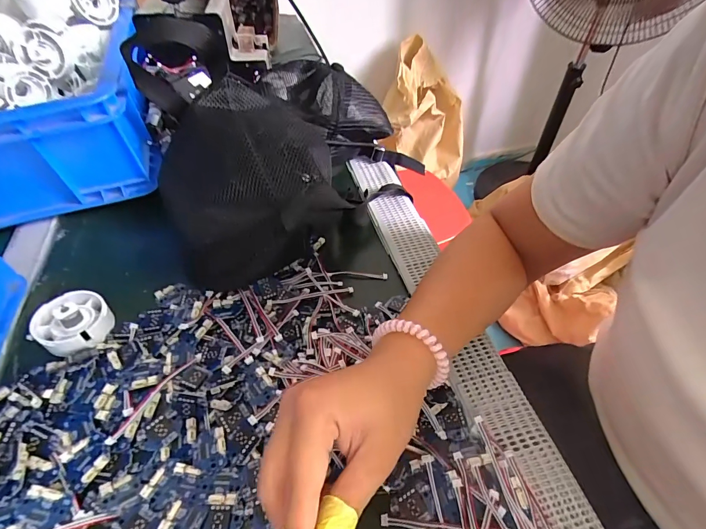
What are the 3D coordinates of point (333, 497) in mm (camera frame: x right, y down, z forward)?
(-10, 115, 176)

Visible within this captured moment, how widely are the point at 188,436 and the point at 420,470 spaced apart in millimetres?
168

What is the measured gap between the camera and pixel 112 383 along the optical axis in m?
0.278

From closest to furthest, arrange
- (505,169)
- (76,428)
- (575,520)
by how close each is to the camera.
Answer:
(575,520), (76,428), (505,169)

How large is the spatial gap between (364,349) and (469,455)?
0.361 ft

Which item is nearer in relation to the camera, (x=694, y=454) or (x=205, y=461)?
(x=694, y=454)

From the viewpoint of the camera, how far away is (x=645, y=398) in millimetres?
220

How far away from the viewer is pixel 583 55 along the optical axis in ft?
3.702

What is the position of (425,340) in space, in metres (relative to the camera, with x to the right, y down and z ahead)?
(0.048, 0.050, 0.233)

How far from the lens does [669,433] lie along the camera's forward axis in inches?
7.95

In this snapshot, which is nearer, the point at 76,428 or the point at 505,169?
the point at 76,428

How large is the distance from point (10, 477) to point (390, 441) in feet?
0.829

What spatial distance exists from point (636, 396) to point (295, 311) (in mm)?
262

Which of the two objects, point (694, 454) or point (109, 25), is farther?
point (109, 25)

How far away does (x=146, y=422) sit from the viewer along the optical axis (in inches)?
10.35

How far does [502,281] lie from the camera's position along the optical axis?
30.2 centimetres

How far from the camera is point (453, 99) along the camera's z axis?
51.29 inches

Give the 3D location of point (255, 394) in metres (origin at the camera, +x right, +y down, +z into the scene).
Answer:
(-0.076, 0.101, 0.277)

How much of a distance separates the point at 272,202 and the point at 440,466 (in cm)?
27.1

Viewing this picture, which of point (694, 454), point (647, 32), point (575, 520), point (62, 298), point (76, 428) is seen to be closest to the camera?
point (694, 454)

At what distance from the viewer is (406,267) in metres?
0.377

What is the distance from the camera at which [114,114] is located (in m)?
0.351

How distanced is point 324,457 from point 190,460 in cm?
13.1
